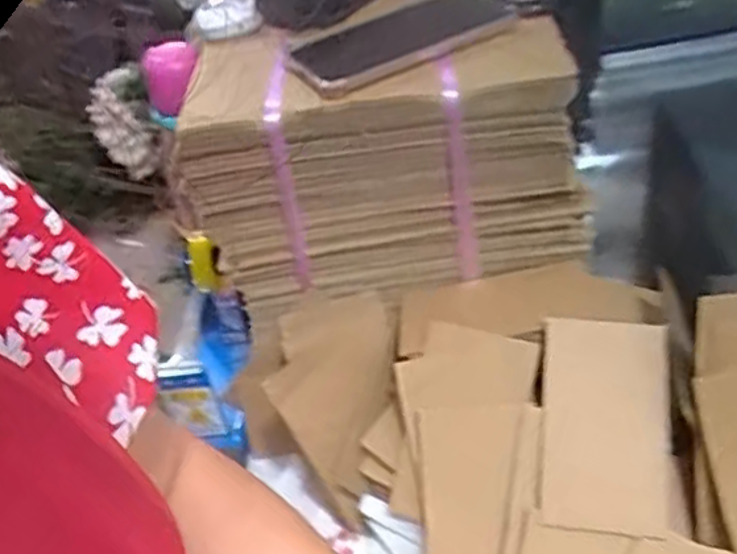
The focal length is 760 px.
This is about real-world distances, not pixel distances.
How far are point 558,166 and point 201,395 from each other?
13.27 inches

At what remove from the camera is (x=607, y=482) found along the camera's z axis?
1.672 feet

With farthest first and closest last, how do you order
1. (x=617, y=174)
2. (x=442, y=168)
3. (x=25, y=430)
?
1. (x=617, y=174)
2. (x=442, y=168)
3. (x=25, y=430)

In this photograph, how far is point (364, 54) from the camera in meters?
0.767

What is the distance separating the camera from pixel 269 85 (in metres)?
0.569

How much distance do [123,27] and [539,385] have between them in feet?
1.652

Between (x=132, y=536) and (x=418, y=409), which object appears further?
(x=418, y=409)

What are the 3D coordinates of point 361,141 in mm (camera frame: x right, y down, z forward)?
(-5, -97, 547)

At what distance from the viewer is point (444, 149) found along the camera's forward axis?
54.9cm

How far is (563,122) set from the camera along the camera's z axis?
55.1 cm

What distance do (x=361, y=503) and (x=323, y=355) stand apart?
11.9 cm

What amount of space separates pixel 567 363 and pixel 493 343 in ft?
0.174

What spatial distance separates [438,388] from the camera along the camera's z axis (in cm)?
55.1

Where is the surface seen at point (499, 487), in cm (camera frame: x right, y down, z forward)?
(8.9, 14.3, 52.0)

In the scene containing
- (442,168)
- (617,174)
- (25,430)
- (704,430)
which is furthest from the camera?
(617,174)

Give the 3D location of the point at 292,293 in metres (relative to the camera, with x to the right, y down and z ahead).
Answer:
(-0.062, 0.013, 0.623)

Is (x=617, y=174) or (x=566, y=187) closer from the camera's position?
(x=566, y=187)

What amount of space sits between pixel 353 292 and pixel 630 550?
0.283 metres

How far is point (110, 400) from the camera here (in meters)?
0.301

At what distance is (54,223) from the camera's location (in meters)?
0.283

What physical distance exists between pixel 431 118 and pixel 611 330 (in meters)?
0.198

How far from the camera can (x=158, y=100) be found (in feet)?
2.346

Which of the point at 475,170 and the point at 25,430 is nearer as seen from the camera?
the point at 25,430
